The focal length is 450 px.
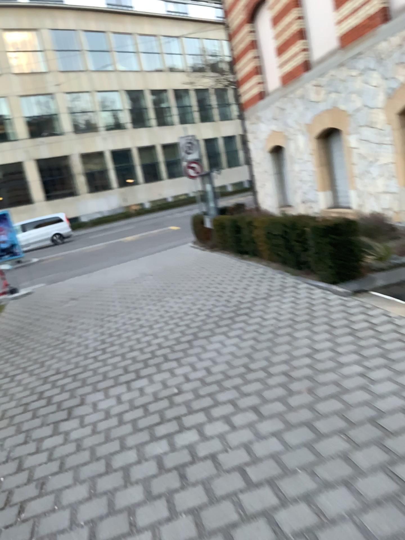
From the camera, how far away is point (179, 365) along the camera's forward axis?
417cm

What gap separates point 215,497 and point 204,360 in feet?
6.41

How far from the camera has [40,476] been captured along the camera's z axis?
2.79 metres

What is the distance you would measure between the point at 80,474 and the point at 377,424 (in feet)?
5.77

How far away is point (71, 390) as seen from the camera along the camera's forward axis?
13.5 ft

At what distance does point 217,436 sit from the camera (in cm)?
278

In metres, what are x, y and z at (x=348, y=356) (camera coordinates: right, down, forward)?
(1.14, 0.72, 3.51)

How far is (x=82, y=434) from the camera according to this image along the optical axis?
3.22 meters

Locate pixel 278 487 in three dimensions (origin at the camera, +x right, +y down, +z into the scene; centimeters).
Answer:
(37, 107, 218)

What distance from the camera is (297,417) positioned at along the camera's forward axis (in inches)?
110

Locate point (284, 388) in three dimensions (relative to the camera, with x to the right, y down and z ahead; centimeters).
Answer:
(60, 89, 323)

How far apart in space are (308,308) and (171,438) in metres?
2.52

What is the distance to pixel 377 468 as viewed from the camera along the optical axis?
2.15 metres

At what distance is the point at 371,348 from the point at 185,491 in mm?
1993

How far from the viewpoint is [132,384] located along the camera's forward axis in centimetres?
394

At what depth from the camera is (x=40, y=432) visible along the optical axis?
3.41 meters
